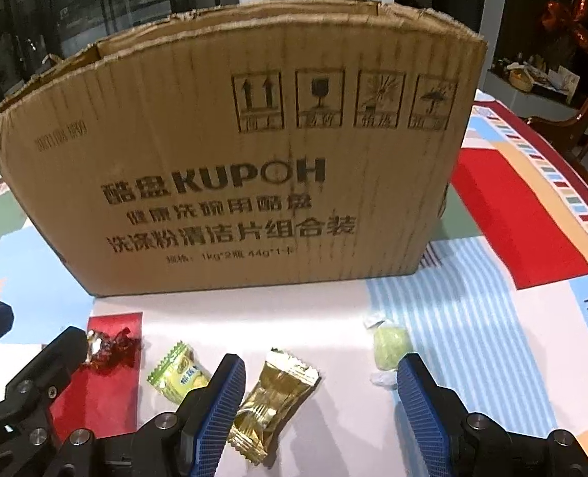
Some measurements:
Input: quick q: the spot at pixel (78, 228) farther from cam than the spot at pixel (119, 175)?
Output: Yes.
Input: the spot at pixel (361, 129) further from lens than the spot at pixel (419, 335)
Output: No.
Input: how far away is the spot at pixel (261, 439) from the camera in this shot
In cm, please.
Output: 12.6 centimetres.
